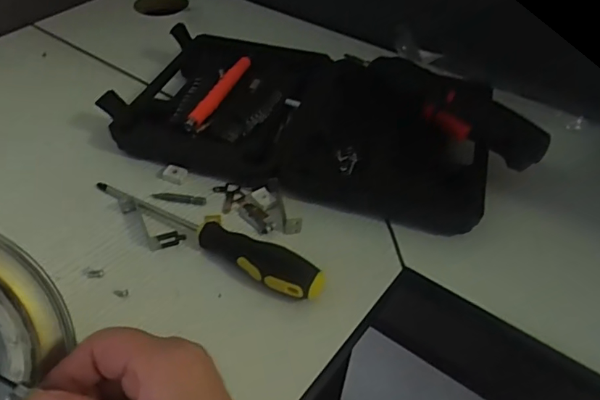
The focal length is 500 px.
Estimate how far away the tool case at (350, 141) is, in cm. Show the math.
Edge pixels: (98, 102), (549, 144)
Physical size ≈ 44.4 cm
Size in pixels = √((549 - 98)² + (144 - 102)²) = 453 px
Depth = focal length × physical size / size in pixels = 500 × 44.4 / 453 = 49.0 cm
